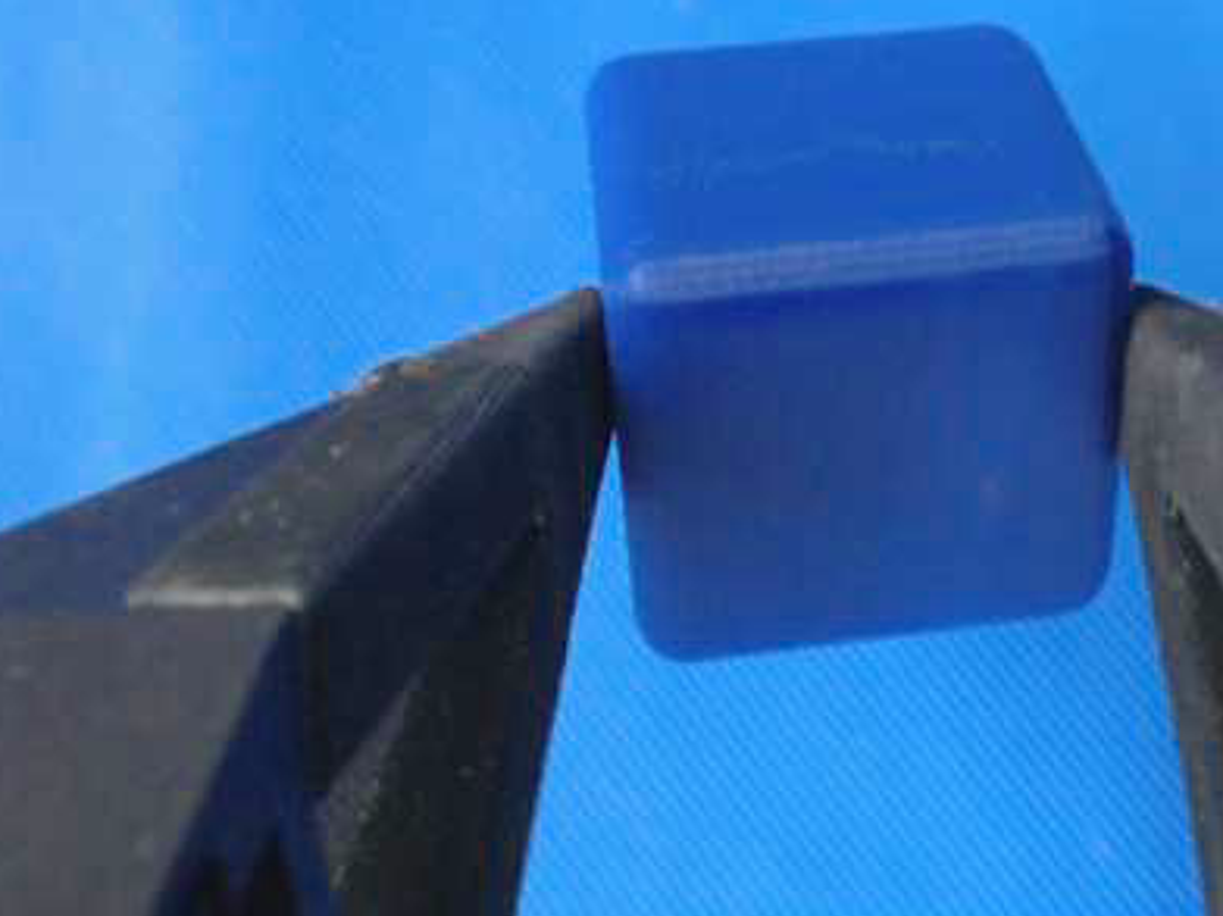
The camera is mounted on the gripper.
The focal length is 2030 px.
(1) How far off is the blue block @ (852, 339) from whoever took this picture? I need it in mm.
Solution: Looking through the camera, the blue block @ (852, 339) is about 127mm away.
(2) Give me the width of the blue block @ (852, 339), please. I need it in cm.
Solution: The physical width of the blue block @ (852, 339) comes out to 3cm.
